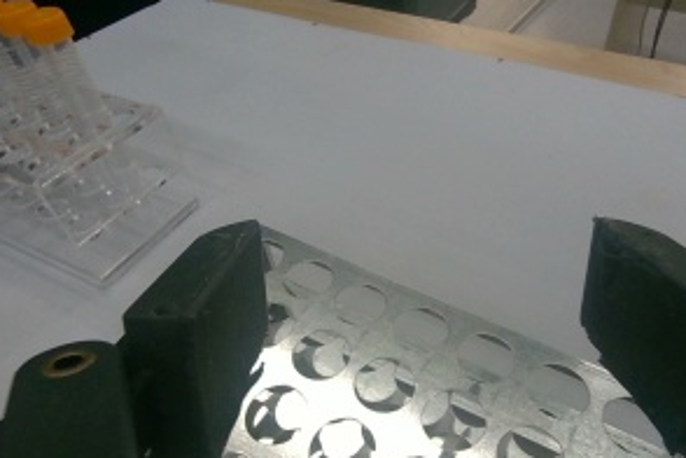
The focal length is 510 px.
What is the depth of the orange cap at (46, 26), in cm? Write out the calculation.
Physical span ≈ 2.1 cm
Opposite edges: (26, 37), (66, 17)
Span in the image = √((66 − 26)² + (37 − 17)²) = 45 px
Distance = focal length × physical span ÷ span in the image = 510 × 2.1 ÷ 45 = 23.8 cm
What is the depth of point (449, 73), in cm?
43.8
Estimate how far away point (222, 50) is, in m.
0.48
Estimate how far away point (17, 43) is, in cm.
26.0
